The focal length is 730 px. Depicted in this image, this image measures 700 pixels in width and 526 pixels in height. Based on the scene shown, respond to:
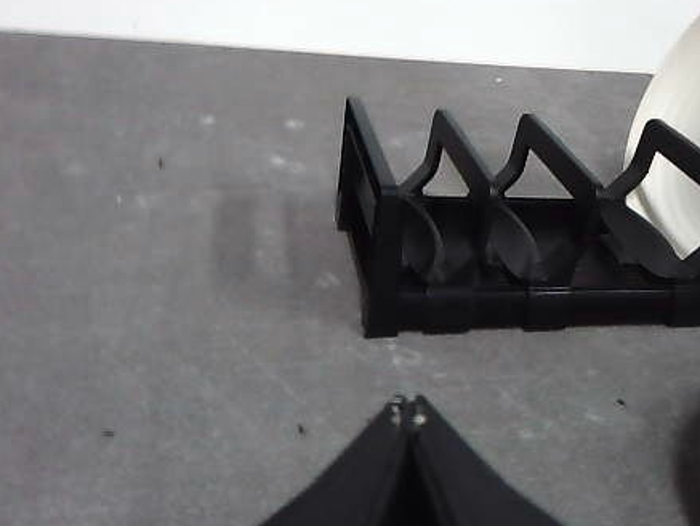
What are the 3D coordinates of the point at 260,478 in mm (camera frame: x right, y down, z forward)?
(-33, 80, 271)

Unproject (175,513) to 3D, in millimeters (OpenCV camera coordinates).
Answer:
(-60, 86, 255)

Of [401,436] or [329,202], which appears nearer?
[401,436]

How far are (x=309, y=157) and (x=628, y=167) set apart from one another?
0.22 meters

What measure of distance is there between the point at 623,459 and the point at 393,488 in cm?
22.3

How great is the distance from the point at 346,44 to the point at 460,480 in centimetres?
68.7

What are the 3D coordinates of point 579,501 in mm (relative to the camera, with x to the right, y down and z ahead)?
(88, 91, 272)

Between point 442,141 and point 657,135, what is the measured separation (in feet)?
0.43

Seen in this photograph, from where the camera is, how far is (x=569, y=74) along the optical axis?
0.76 metres

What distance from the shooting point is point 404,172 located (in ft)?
1.69

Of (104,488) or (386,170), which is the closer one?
(104,488)

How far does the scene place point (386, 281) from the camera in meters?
0.34

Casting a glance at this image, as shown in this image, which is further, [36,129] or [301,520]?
[36,129]

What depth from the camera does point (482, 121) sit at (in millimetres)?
616

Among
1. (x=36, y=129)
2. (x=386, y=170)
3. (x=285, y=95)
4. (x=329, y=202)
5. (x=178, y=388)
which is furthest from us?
(x=285, y=95)

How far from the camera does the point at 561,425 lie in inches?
12.07

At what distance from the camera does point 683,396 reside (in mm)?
330

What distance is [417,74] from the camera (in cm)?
70.5

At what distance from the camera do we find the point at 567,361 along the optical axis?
0.34 meters

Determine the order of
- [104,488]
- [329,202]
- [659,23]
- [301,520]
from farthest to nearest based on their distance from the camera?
1. [659,23]
2. [329,202]
3. [104,488]
4. [301,520]

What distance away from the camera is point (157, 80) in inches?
24.13

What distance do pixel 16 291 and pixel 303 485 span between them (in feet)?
0.58

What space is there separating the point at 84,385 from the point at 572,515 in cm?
20.0
